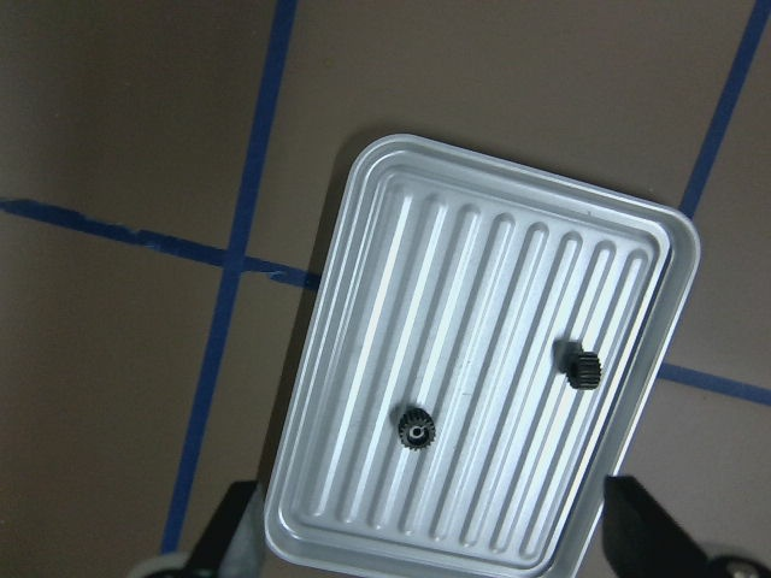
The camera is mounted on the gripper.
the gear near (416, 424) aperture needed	2 centimeters.
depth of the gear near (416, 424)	32 centimeters.
